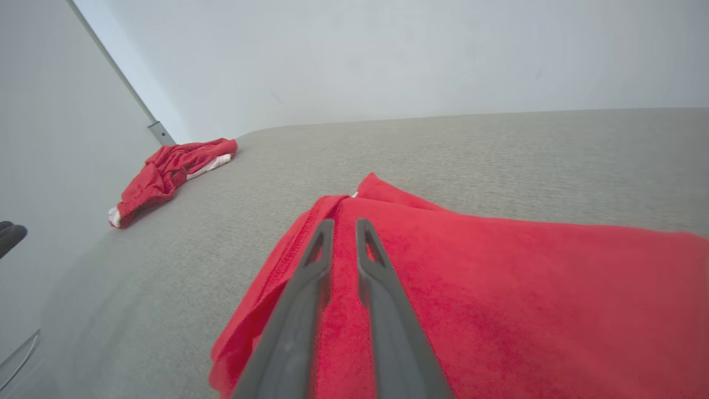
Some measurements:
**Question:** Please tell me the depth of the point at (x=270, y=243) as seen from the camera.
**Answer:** roughly 10.2 in

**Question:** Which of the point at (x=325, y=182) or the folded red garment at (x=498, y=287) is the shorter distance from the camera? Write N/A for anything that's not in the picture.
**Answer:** the folded red garment at (x=498, y=287)

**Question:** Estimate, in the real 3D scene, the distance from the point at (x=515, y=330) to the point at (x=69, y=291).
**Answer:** roughly 20.4 in

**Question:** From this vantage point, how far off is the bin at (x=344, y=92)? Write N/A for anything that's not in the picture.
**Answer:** N/A

